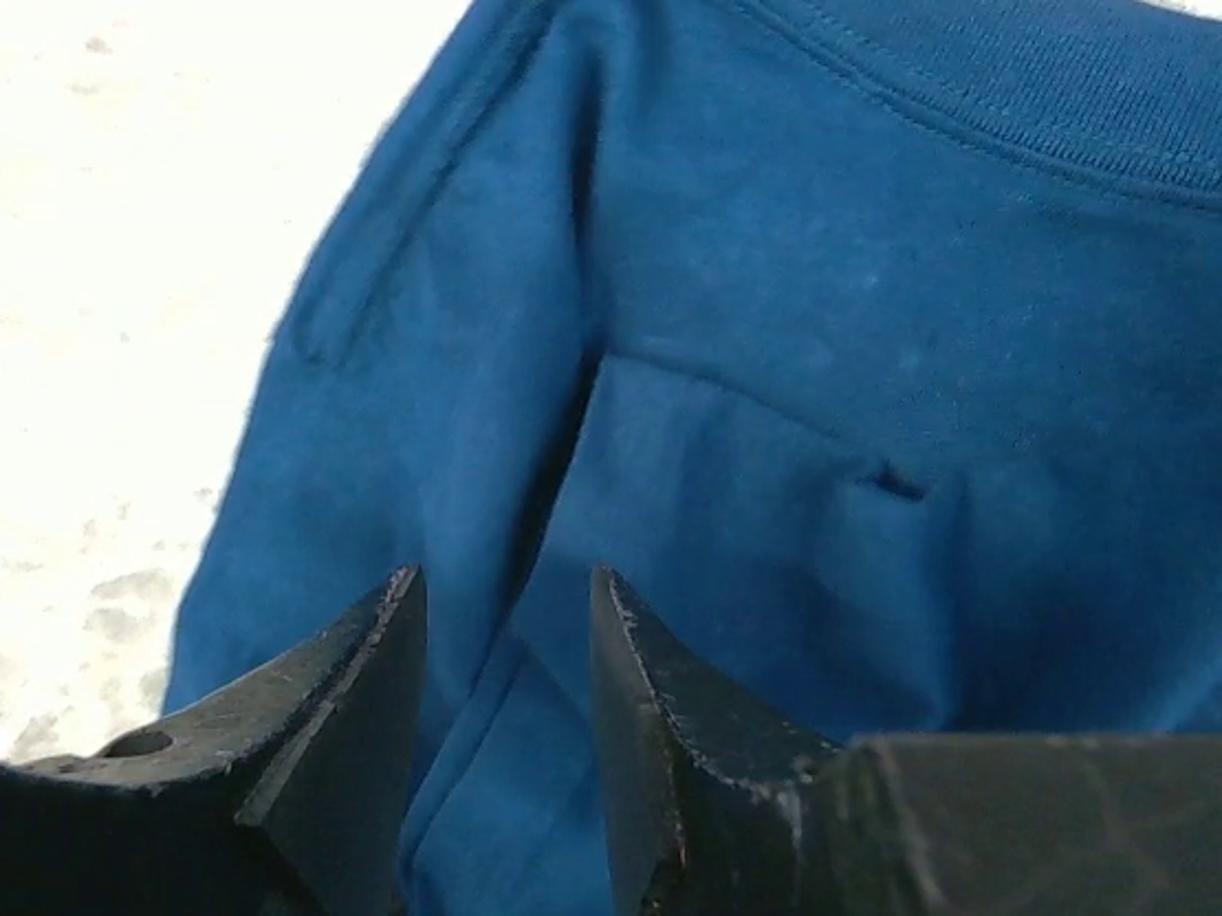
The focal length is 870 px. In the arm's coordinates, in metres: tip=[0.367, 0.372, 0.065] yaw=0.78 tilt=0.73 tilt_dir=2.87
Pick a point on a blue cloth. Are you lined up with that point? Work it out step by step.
Blue cloth: at (778, 287)
Going straight down, the gripper lands at: (572, 534)
Offset right in the image ≈ 0.035 m
Offset up in the image ≈ 0.050 m
Image right, in the arm's axes = (cos(yaw), sin(yaw)) = (cos(0.78), sin(0.78)) = (0.711, 0.703)
Image up, in the arm's axes = (-sin(yaw), cos(yaw)) = (-0.703, 0.711)
Move = offset right × image right + offset up × image up = 0.035 × (0.711, 0.703) + 0.050 × (-0.703, 0.711) = (-0.010, 0.060) m
Goal = tip + move = (0.367, 0.372) + (-0.010, 0.060) = (0.357, 0.432) m
Distance to move = √((-0.010)² + 0.060²) = 0.061 m
Lined up (within 0.02 m)? 0.061 ≥ 0.02, so no
